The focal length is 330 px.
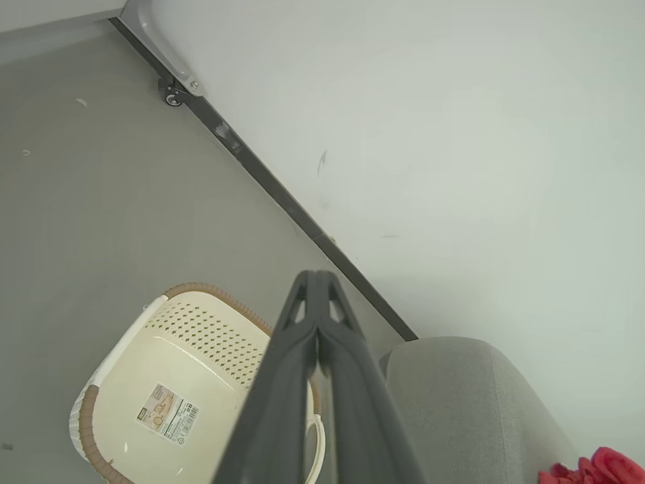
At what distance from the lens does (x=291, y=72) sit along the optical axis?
0.68m

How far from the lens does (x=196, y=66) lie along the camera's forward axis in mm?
716

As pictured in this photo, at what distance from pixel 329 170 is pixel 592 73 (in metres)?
0.54

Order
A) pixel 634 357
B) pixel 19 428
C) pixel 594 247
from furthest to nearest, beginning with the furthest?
pixel 634 357 > pixel 594 247 > pixel 19 428

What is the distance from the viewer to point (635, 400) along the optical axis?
105.3 centimetres

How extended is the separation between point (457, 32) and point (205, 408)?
0.78 metres

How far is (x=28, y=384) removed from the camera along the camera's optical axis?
0.38 m

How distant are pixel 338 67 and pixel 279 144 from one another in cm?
22.9

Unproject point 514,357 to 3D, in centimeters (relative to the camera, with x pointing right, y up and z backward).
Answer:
(62.6, -37.5, -106.1)

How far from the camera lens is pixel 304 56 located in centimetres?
65.5

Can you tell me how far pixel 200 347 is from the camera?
21.12 inches

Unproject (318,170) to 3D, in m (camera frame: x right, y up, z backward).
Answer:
(-0.010, 0.178, -0.812)

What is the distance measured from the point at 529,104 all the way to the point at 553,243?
353 millimetres

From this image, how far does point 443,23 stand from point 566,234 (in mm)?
547

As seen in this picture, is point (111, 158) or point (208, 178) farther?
point (208, 178)

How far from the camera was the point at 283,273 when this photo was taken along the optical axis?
31.36 inches

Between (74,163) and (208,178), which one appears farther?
(208,178)

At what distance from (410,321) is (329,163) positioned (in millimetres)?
597

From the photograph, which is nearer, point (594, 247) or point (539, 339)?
point (594, 247)

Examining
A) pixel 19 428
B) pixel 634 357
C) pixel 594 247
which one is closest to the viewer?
pixel 19 428

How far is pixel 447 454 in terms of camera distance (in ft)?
1.82

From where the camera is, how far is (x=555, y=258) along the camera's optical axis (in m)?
0.80

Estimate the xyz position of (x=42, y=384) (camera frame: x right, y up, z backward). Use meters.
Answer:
(-0.343, -0.176, -0.390)
